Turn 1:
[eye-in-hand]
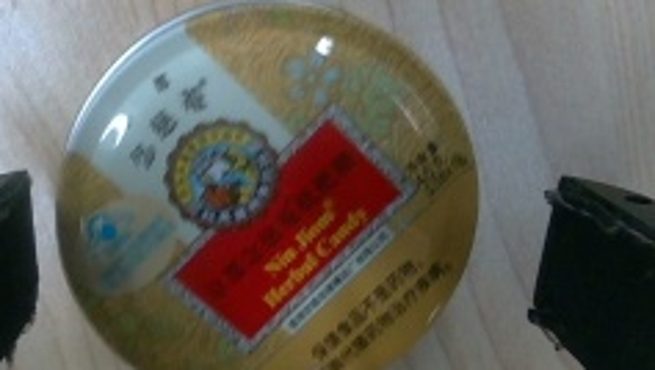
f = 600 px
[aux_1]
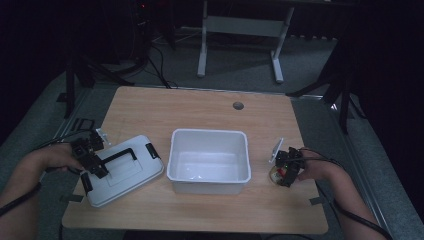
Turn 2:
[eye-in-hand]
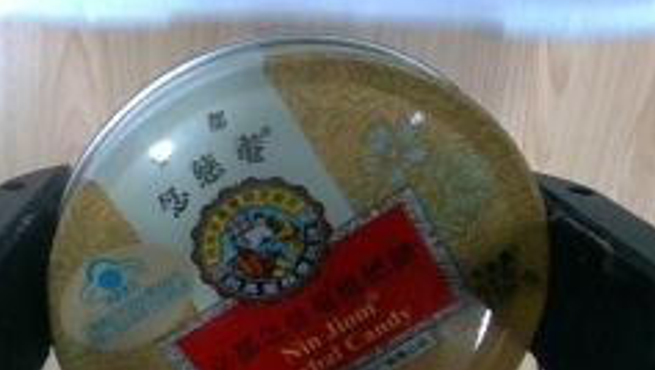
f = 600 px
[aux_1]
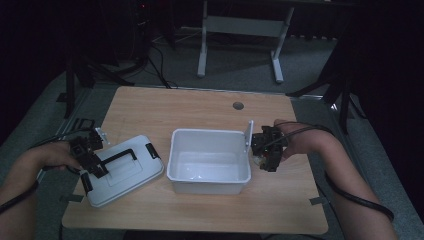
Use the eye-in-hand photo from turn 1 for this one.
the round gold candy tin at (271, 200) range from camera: 10 cm
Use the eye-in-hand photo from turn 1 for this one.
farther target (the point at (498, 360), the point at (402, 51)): the point at (498, 360)
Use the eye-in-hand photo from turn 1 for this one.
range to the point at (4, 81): 10 cm
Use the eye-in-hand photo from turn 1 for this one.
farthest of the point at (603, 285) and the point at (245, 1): the point at (245, 1)
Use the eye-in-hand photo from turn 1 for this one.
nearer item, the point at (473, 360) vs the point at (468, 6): the point at (468, 6)
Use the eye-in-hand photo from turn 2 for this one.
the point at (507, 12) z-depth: 28 cm
